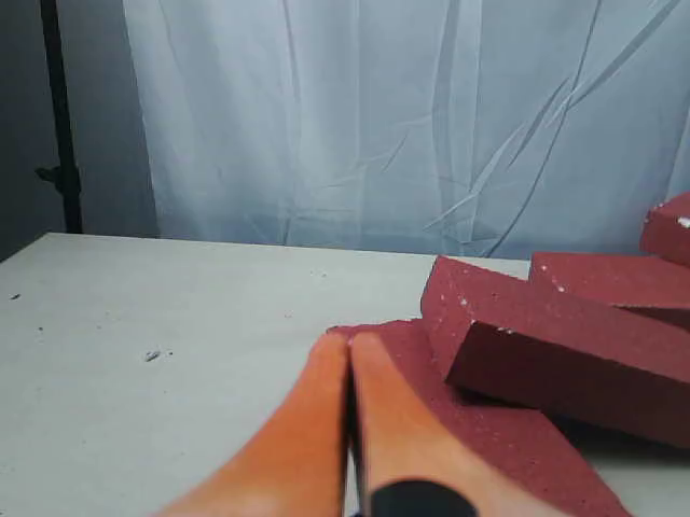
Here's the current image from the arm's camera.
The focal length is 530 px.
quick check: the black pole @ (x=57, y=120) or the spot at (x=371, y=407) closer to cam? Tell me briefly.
The spot at (x=371, y=407), I think.
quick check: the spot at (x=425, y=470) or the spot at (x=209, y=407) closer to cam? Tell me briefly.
The spot at (x=425, y=470), I think.
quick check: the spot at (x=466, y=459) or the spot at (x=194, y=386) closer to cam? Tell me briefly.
The spot at (x=466, y=459), I think.
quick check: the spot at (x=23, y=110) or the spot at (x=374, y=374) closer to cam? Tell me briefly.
The spot at (x=374, y=374), I think.
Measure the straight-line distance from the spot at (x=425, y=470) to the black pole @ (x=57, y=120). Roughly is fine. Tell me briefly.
Roughly 31 inches.
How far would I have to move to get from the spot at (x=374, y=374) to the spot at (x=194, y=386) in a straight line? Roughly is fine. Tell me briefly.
roughly 15 inches
